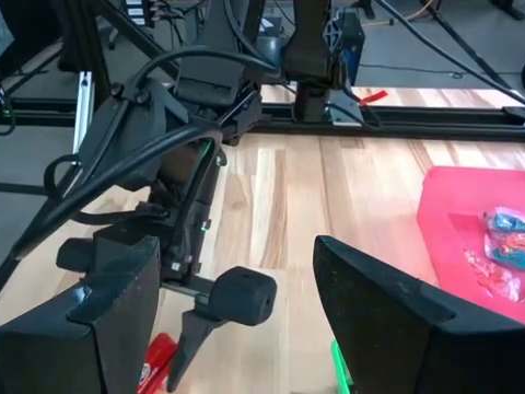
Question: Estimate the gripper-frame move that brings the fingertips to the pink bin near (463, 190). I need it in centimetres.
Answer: right by 29.4 / down by 9.0 / forward by 30.9

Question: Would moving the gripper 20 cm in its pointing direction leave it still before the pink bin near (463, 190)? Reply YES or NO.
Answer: YES

